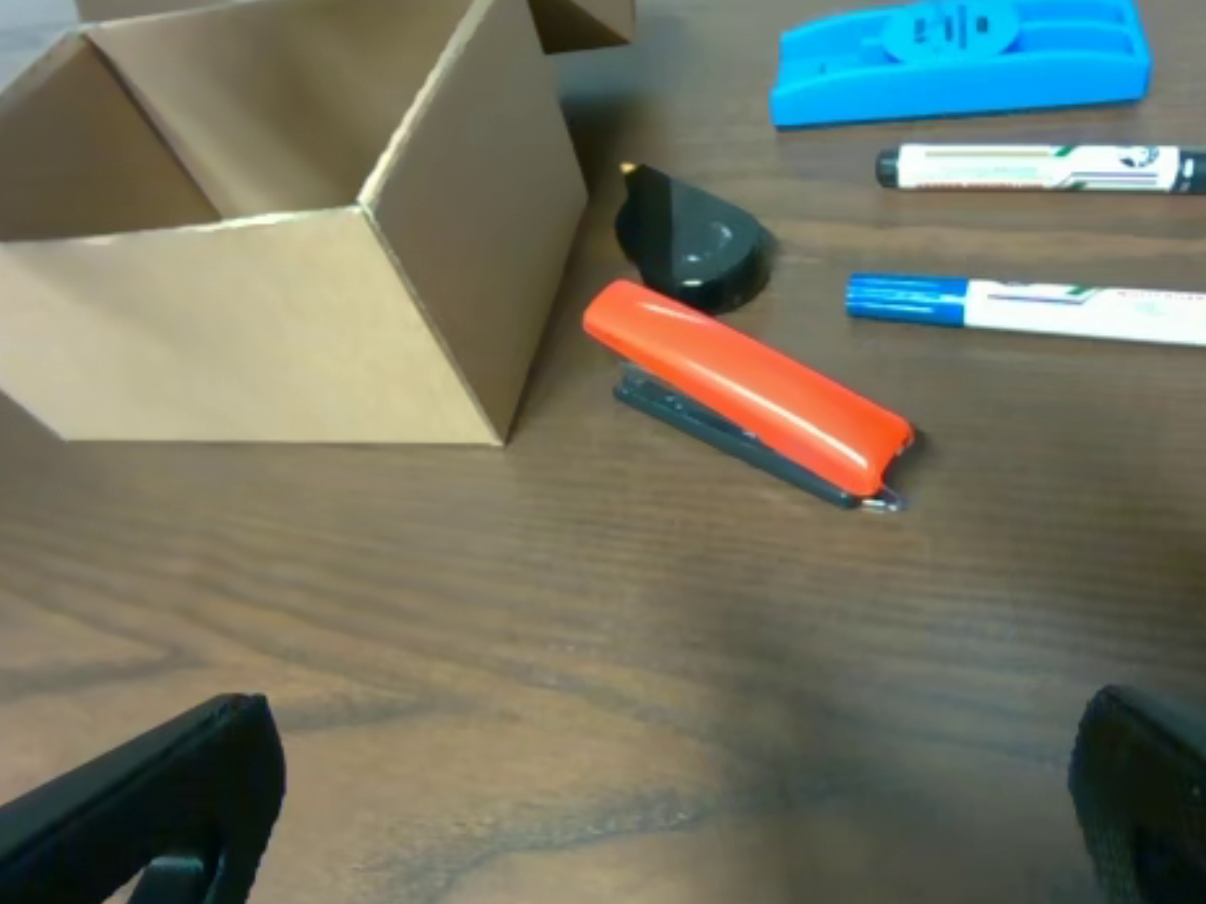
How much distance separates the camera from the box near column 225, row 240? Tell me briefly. Looks like 220 mm.
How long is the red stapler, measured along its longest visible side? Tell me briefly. 100 mm end to end.
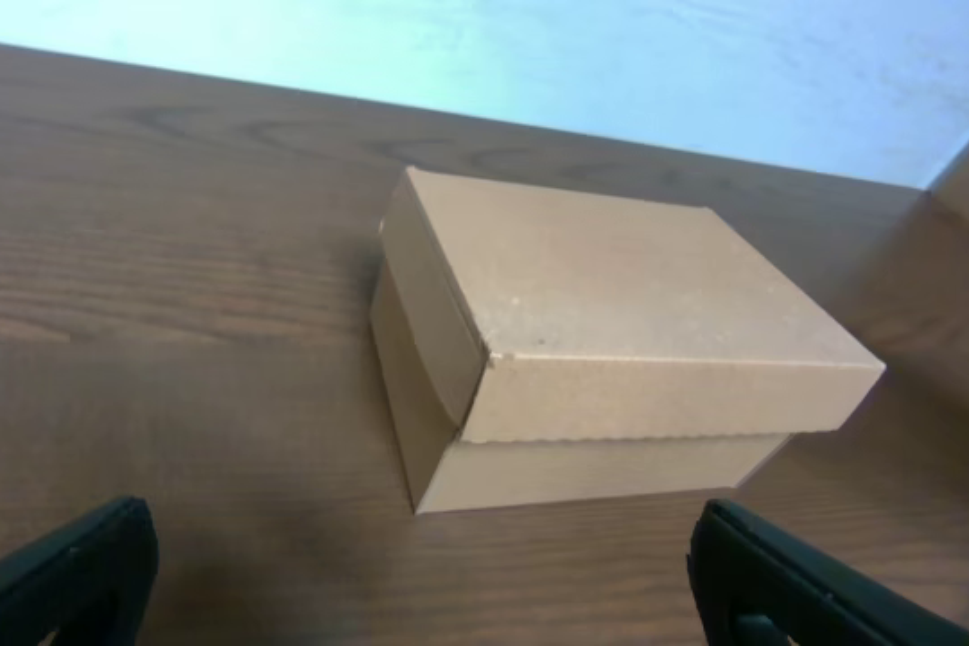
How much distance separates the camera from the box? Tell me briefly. Looks like 207 mm.
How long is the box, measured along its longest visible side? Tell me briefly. 219 mm end to end.
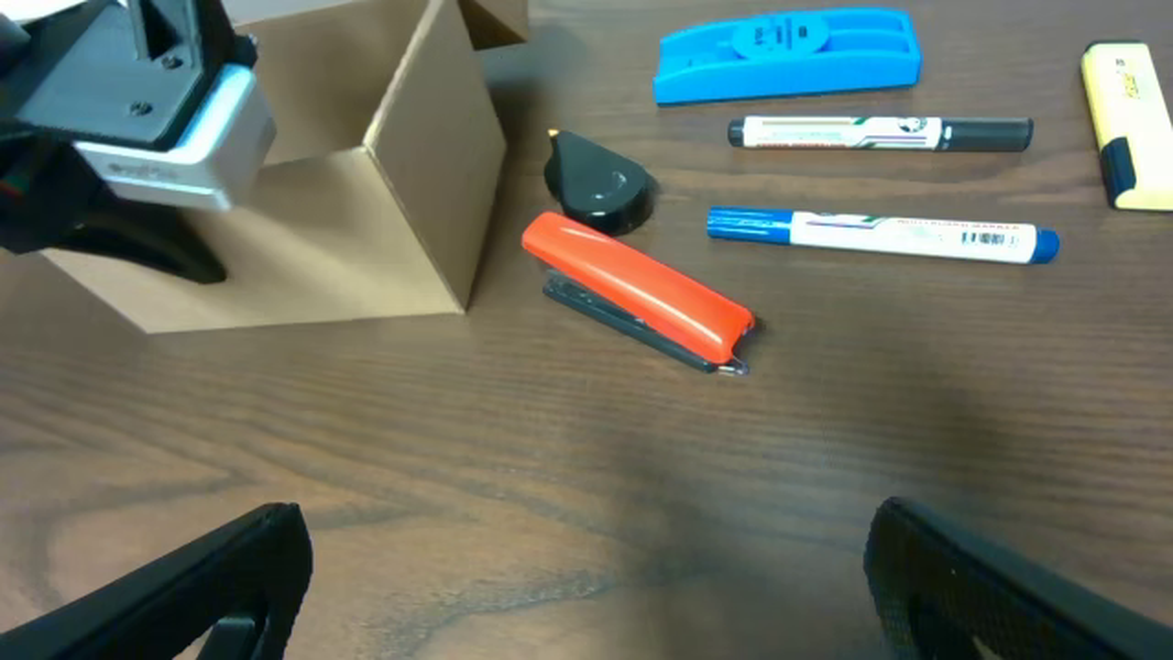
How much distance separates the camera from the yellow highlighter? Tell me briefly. Looks like 265 mm.
